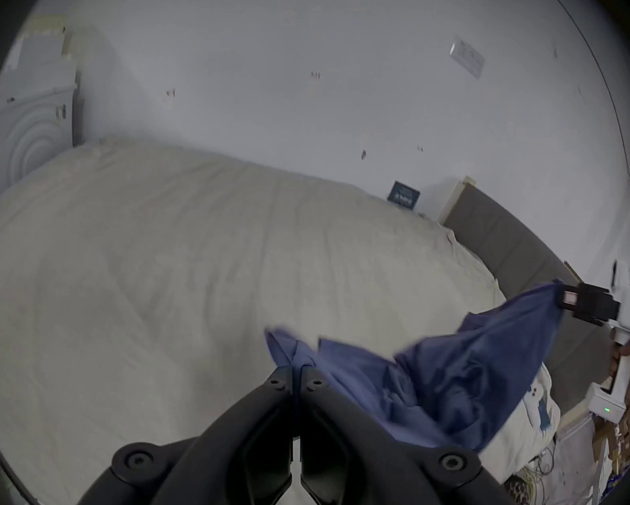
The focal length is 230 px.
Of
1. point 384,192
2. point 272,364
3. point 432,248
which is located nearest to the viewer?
point 272,364

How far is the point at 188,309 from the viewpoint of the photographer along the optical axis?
0.935 feet

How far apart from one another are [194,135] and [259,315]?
991 millimetres

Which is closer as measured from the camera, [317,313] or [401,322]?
[317,313]

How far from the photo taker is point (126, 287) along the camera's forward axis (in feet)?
0.863

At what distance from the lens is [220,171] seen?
0.725 m

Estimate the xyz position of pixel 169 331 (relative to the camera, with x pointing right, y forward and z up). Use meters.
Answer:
(-0.194, 0.248, -0.104)

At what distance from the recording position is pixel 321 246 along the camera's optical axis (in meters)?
0.537

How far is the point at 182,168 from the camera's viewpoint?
2.140 ft

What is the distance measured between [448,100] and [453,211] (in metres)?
0.602

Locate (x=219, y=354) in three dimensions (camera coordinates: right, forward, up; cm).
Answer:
(-12.2, 25.4, -13.2)

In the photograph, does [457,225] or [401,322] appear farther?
[457,225]

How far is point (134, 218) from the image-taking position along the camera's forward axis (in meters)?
0.380

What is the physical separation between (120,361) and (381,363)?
0.362m

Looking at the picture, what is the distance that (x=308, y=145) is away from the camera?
0.990 metres

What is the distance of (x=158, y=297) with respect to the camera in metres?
0.277

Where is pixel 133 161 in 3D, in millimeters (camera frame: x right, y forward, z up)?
(-642, 598, 349)

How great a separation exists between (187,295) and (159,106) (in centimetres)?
105.6

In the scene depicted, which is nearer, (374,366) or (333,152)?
(374,366)

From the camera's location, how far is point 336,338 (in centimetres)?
34.6

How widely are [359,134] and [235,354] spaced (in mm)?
1046

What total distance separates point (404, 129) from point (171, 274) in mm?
1138

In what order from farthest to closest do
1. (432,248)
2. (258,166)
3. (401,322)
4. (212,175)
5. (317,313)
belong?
(258,166) → (432,248) → (212,175) → (401,322) → (317,313)
